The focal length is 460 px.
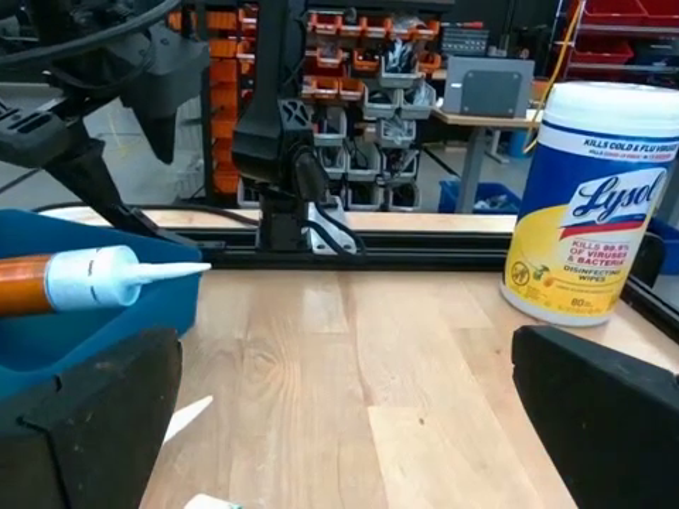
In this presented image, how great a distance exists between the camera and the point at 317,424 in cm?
31.2

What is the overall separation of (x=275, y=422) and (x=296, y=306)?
14.9 centimetres

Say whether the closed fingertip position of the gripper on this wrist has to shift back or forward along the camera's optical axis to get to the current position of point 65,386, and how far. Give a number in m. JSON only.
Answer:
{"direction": "back", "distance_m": 0.045}

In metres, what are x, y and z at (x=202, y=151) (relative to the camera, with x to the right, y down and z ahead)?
(-0.725, -0.542, 2.346)

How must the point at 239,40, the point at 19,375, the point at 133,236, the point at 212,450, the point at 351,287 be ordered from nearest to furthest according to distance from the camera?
the point at 19,375 < the point at 212,450 < the point at 133,236 < the point at 351,287 < the point at 239,40

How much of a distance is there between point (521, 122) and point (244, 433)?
2008mm

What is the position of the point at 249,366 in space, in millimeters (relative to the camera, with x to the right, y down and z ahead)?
(-73, 91, 360)

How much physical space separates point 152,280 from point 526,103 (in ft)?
6.62

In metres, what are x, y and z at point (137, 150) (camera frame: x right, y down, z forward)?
(-1.675, -0.862, 3.626)

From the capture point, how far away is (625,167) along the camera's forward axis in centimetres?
37.7

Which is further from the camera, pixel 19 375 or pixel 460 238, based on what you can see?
pixel 460 238

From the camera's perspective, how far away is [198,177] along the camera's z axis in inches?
99.72

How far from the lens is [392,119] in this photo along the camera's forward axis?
1961 millimetres

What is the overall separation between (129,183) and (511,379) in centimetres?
309.4

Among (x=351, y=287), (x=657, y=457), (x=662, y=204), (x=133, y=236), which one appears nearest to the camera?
(x=657, y=457)

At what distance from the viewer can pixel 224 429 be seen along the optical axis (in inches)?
11.87

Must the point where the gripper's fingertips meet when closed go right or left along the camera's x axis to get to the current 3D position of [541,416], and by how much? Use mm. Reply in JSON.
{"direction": "right", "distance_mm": 39}

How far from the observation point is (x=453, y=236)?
572 mm

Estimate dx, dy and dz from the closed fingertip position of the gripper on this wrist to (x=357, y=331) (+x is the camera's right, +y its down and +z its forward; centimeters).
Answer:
(1.3, 5.1, 30.5)

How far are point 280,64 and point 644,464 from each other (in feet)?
1.41

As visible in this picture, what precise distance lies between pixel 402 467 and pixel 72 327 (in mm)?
304

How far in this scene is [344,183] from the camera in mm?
2112

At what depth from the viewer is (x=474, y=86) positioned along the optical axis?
194.5cm

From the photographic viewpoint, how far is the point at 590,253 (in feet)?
1.35

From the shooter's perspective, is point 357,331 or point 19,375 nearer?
point 19,375

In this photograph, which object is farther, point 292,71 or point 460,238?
point 460,238

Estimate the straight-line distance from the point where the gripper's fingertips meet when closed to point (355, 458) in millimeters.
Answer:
213
